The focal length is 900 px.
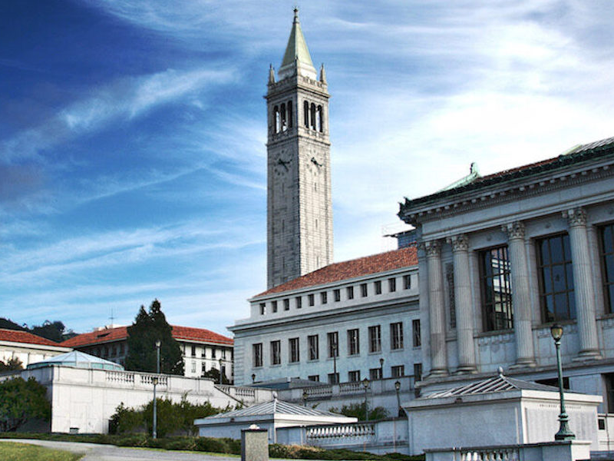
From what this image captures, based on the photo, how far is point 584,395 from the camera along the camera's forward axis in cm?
3966

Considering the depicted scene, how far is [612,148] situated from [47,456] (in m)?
33.7

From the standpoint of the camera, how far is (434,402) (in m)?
38.8

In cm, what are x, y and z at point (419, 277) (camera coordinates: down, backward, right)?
(305, -5888, 726)

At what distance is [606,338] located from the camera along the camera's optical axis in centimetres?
4953

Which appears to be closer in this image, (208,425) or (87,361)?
(208,425)

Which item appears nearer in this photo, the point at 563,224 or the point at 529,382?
the point at 529,382

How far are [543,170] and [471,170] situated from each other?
1496 cm

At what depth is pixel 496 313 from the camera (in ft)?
181

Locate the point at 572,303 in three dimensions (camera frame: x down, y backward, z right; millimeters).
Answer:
(4136, -51731, 14988)

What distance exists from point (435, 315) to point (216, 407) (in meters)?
16.8

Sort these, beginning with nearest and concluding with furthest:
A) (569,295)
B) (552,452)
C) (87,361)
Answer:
(552,452), (569,295), (87,361)

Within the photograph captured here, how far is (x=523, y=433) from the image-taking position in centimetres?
3588

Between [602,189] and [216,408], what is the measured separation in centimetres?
2911

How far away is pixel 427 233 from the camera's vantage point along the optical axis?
58624 mm

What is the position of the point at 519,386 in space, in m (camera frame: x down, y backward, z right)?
(6.63, -39.04, 9.08)

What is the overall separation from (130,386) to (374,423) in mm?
24382

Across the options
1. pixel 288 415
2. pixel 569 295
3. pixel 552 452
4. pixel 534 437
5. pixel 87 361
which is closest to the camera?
pixel 552 452

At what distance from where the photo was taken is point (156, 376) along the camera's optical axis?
198 ft

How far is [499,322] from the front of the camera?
55.0 meters

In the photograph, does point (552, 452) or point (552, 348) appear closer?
point (552, 452)

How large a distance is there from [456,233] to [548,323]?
8.28 metres

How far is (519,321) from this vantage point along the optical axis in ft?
172
